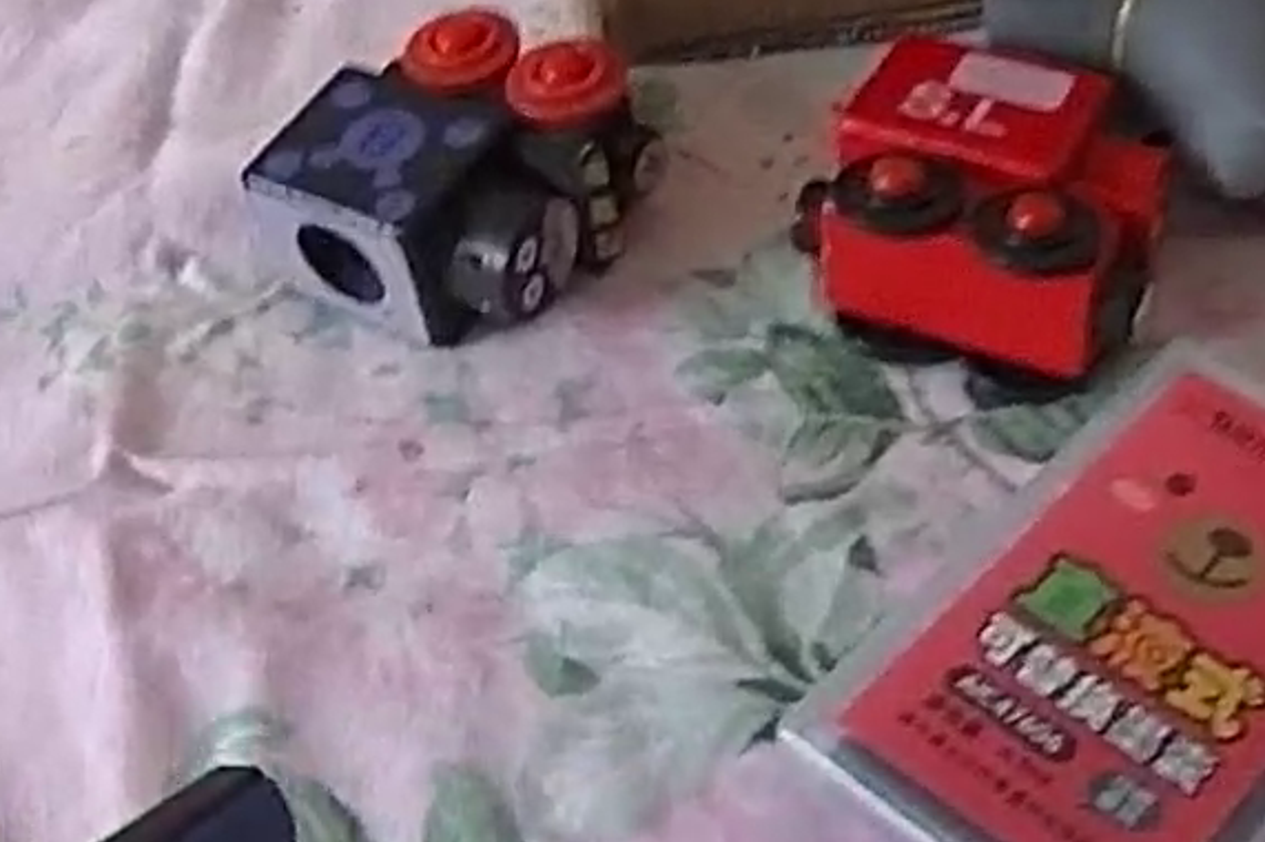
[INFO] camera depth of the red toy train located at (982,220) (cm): 22.8
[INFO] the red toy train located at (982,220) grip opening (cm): 4.9
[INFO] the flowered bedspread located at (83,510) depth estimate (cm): 23.0
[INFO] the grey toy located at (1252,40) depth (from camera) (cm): 24.7
